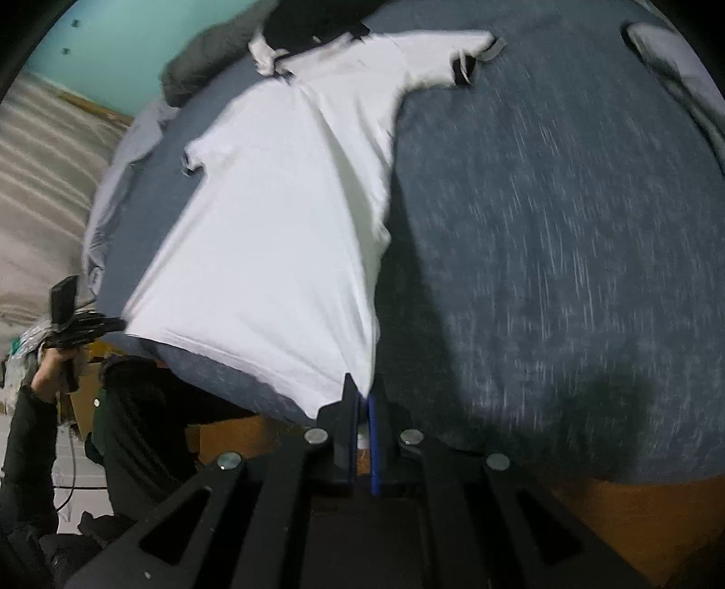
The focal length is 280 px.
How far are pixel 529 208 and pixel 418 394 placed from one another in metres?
0.166

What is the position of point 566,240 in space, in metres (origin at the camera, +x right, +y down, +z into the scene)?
(0.149, -0.051, 0.158)

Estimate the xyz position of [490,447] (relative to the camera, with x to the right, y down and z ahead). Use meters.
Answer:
(0.087, 0.092, 0.156)

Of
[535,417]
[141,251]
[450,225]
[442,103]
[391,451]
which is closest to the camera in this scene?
[391,451]

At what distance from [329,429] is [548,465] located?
0.156m

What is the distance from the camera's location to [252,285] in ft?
0.937

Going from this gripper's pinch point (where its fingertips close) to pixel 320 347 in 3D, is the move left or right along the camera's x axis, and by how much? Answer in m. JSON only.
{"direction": "left", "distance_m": 0.035}

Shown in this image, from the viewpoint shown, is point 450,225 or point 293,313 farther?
point 293,313

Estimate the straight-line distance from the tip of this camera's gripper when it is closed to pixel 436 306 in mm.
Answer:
96

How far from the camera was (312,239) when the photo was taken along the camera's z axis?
0.264 meters

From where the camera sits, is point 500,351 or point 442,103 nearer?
point 500,351

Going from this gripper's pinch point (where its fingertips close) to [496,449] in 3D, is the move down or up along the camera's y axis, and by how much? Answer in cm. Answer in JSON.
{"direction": "down", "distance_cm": 5.6}

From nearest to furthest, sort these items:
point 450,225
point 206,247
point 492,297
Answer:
1. point 492,297
2. point 450,225
3. point 206,247

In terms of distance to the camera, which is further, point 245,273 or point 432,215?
point 245,273

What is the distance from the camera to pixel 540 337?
0.156m

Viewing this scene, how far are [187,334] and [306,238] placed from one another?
20.4 centimetres

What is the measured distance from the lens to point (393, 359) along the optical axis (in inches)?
8.03

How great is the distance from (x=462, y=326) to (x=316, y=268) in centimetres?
14.0

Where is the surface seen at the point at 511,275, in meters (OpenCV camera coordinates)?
(0.106, -0.025, 0.175)

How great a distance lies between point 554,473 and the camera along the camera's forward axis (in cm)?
12.9

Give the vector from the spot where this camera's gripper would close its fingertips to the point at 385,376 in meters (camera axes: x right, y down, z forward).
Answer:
(0.017, 0.013, 0.074)

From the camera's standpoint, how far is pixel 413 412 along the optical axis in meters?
0.187

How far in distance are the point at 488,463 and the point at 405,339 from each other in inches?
5.56

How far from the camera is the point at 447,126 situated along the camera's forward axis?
23.5 centimetres

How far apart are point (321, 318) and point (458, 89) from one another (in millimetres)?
309

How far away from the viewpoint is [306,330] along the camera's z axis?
0.240 meters

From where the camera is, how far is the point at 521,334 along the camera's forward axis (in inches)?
6.42
